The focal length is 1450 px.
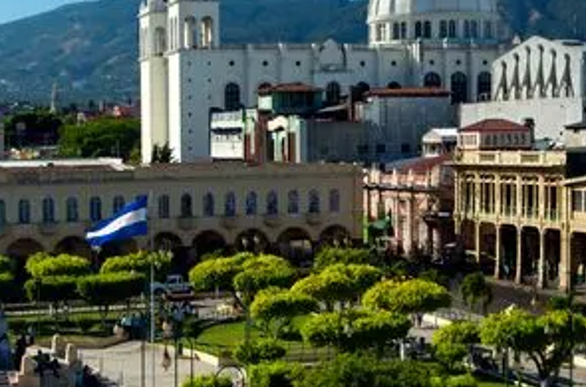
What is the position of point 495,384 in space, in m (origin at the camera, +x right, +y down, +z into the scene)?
(6.48, 6.10, 46.11)

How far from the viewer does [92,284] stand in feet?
193

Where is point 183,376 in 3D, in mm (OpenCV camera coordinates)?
(-3760, 6295, 49878)

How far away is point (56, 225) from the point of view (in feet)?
263

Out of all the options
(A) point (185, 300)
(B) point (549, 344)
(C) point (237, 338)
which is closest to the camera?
(B) point (549, 344)

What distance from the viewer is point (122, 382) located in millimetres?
48703

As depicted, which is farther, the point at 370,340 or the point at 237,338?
the point at 237,338

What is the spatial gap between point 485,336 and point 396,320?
3.10 metres

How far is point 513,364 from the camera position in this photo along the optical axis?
50091mm

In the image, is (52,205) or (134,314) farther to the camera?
(52,205)

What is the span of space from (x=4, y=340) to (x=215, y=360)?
7910mm

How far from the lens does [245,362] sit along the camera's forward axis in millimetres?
42949

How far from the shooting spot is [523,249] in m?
77.9

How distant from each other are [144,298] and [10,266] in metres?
7.09

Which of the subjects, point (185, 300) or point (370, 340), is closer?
point (370, 340)

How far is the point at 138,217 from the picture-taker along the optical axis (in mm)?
49916

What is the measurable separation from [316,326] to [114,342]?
15.8 meters

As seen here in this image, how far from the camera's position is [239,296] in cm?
6291

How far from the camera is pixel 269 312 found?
5050 cm

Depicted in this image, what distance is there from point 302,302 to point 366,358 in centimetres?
1682

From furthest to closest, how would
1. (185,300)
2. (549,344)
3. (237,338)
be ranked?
(185,300)
(237,338)
(549,344)

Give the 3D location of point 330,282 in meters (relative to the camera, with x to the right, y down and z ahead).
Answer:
(1.42, 3.36, 54.31)

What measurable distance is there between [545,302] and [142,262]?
62.1ft
